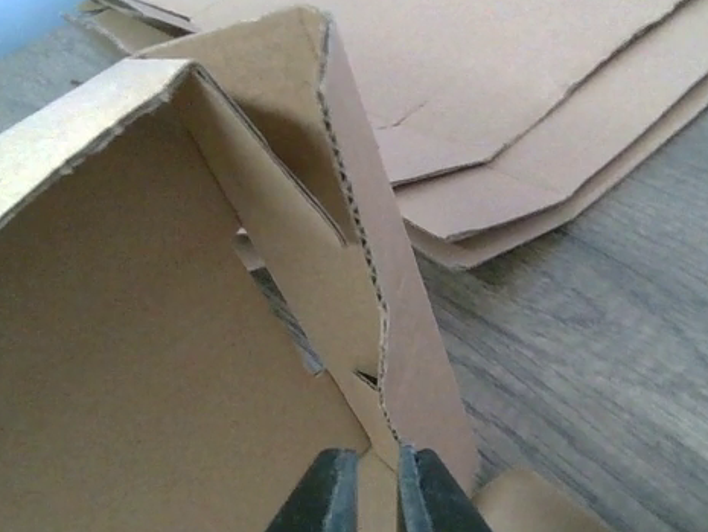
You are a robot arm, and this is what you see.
The point at <396, 25> sits 14.2 in from the camera.
Between the point at <396, 25> and the point at <550, 269>, the distance is 8.5 in.
Seen from the camera, of the point at <379, 16> and the point at <212, 281> the further one is the point at <379, 16>.
The point at <550, 269> is at a depth of 8.3 in.
In camera coordinates, the point at <131, 49> has a depth of 16.8 in.
The camera depth at the point at <417, 459> is 3.4 in.
